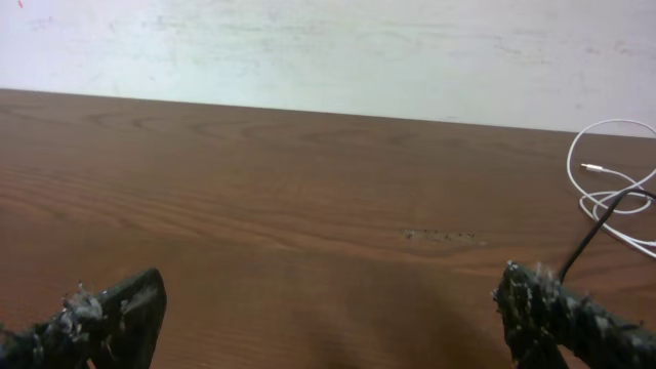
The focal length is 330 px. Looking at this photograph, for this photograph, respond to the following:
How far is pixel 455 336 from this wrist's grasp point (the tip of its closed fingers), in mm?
202

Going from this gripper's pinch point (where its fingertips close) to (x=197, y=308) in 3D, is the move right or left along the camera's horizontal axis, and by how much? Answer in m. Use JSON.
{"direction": "left", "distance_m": 0.104}

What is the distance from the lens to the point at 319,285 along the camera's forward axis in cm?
28.9

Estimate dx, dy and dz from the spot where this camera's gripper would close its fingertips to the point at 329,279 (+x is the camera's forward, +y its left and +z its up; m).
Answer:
(0.201, -0.004, -0.051)

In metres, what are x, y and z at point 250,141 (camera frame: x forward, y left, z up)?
(0.512, 0.114, 0.063)

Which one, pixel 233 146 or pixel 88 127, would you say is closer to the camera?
pixel 233 146

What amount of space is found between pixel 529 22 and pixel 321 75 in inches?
12.79

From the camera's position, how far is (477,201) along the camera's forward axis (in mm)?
391

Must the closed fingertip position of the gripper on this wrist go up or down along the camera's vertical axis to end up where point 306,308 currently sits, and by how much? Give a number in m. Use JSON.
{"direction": "down", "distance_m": 0.067}

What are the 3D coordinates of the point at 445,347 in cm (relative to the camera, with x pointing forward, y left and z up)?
(24.3, -8.9, -12.2)

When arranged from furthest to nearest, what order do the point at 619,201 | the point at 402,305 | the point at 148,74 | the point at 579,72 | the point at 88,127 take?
the point at 148,74
the point at 88,127
the point at 579,72
the point at 619,201
the point at 402,305

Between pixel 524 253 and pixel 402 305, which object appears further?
pixel 524 253

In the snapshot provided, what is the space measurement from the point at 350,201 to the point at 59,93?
68.5 cm

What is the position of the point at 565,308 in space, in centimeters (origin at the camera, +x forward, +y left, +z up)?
(7.0, -5.1, -2.7)

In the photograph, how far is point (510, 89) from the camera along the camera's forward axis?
53.9cm

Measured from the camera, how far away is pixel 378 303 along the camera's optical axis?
27.5 cm

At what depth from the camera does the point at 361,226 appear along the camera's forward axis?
353mm

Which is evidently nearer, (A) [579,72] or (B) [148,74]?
(A) [579,72]

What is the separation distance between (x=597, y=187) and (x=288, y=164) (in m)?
0.398

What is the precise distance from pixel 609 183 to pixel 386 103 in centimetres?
33.4

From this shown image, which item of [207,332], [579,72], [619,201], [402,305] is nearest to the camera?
[207,332]

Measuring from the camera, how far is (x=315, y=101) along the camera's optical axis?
603mm

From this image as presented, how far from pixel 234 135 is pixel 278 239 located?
0.253m

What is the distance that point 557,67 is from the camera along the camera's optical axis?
511 mm

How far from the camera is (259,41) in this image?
56.3cm

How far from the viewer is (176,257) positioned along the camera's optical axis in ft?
1.032

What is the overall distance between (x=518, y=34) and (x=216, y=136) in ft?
1.596
